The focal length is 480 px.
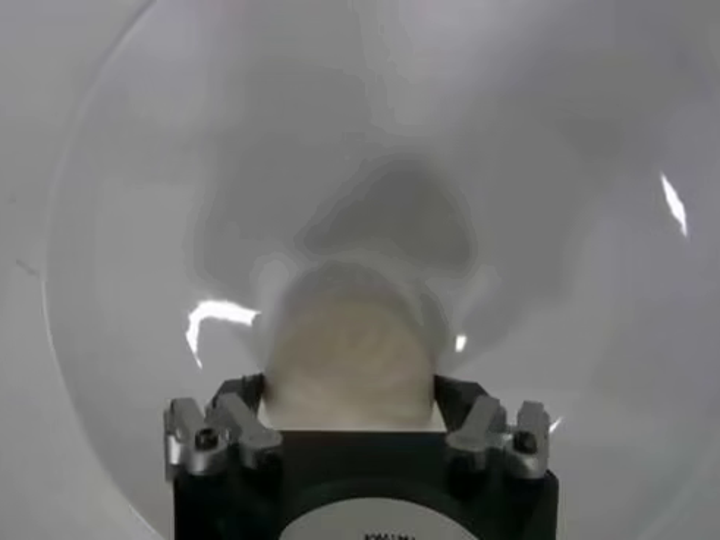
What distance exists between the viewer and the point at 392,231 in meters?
0.234

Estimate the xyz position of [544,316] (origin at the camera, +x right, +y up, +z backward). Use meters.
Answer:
(0.089, -0.023, -0.240)

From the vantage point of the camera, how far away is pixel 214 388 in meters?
0.237

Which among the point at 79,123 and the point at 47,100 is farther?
the point at 47,100

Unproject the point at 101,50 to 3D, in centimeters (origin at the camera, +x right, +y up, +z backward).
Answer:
(-12.6, 10.7, -22.5)

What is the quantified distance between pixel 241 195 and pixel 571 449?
0.206 metres

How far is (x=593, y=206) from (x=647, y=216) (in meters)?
0.024

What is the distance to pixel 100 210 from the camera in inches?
8.34

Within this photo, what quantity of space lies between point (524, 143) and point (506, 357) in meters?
0.103

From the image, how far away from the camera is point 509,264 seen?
23.7cm

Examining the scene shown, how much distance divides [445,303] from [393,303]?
25mm

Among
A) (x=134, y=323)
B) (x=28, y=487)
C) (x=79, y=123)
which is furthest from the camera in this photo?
(x=28, y=487)

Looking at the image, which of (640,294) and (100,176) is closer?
(100,176)

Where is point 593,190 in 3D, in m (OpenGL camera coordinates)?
(0.108, 0.037, -0.231)

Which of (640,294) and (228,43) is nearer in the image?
(228,43)

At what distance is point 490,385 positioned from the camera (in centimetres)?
24.4

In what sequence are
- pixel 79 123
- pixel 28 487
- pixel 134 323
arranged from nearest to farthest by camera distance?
pixel 79 123
pixel 134 323
pixel 28 487

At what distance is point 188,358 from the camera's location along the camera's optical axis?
0.234m

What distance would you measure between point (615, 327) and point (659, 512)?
10.2 centimetres

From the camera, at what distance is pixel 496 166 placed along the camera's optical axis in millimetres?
230

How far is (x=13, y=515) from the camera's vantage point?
0.246 meters

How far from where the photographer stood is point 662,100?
0.214m

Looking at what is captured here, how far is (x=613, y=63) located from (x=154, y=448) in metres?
0.272
